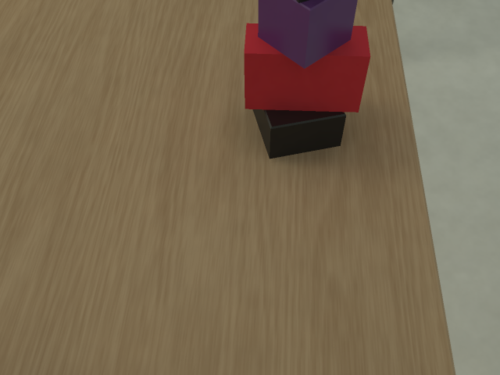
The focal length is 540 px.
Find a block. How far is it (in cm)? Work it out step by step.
Pixel: (310, 84)
Edges: (244, 66), (367, 69)
Apparent size = √((367 - 244)² + (69 - 66)²) = 123 px
True size ≈ 8.1 cm
Depth = focal length × true size / apparent size = 540 × 8.1 / 123 = 35.6 cm
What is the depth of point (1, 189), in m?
0.39
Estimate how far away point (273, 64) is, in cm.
35.4
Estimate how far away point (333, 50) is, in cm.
34.7
